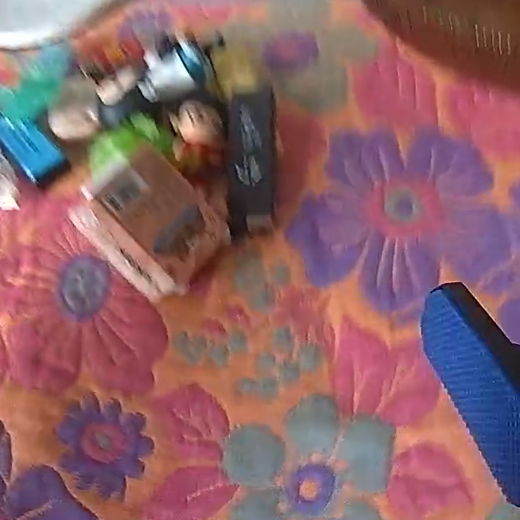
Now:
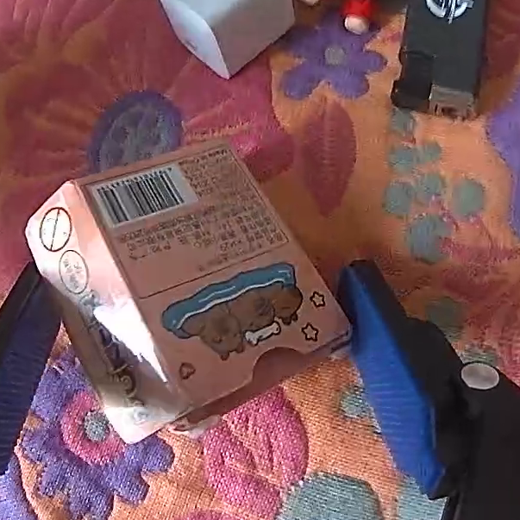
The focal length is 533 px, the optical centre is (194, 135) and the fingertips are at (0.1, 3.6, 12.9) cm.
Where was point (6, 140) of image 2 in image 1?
out of view
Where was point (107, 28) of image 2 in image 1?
[48, 217]
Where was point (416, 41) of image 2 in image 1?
[234, 194]
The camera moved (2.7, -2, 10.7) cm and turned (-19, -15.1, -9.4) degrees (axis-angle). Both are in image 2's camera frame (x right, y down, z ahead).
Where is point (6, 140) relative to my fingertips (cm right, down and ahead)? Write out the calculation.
Same point in image 1: out of view, so can't triangulate
Estimated depth: about 16.7 cm
Right of the camera: about -6.2 cm
Down from the camera: about 0.2 cm
From the fingertips = (right, down, depth) - fingertips = (-6.2, 0.2, 16.7) - (0.1, 3.6, 12.9) = (-6.3, -3.4, 3.8) cm
Between the fingers? no
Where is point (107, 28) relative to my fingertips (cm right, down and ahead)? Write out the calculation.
Same point in image 1: (48, 217)
Lens distortion: too large to triangulate
Estimated depth: about 18.1 cm
Right of the camera = (x - centre x) * depth / focal length = (107 - 194) * 18.1 / 533 = -3.0 cm
Down from the camera = (y - centre y) * depth / focal length = (28 - 135) * 18.1 / 533 = -3.6 cm
From the fingertips = (right, down, depth) - fingertips = (-3.0, -3.6, 18.1) - (0.1, 3.6, 12.9) = (-3.1, -7.2, 5.2) cm
Between the fingers? no
